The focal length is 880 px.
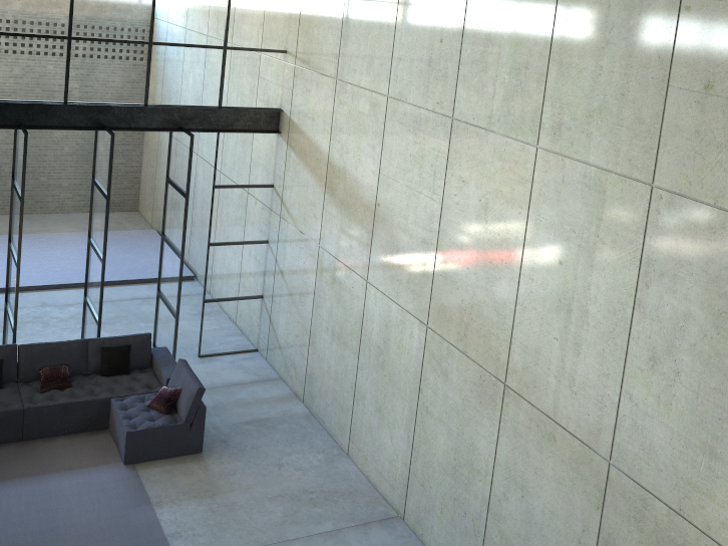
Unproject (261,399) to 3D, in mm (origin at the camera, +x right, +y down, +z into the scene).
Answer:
(-1426, 1715, 12799)

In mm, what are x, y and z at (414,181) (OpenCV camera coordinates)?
(566, -1015, 9814)

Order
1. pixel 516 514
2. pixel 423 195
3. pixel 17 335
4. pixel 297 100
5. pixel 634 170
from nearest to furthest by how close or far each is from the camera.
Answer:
pixel 634 170 < pixel 516 514 < pixel 423 195 < pixel 297 100 < pixel 17 335

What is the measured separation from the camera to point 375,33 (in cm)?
1037

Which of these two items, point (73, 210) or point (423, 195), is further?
point (73, 210)

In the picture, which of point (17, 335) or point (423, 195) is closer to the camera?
point (423, 195)

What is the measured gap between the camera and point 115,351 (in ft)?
39.3

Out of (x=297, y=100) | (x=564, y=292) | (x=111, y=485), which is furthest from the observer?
(x=297, y=100)

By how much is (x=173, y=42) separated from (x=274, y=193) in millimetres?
2775

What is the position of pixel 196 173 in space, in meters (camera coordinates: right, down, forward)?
(-3.22, -1.89, 16.81)

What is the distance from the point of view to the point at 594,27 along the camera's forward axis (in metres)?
7.11

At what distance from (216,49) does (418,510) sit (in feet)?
21.7

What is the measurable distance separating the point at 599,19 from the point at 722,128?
154 centimetres

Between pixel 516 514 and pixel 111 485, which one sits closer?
pixel 516 514

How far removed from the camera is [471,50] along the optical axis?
8661 millimetres

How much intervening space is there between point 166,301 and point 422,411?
4.96 m

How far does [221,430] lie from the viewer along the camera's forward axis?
39.1 feet

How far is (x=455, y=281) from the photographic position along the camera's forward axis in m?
9.23

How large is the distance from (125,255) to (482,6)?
1106cm

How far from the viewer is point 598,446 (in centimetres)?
758

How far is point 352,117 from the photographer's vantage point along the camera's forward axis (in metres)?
11.0

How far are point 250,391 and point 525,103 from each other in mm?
6679

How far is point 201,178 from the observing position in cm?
1655
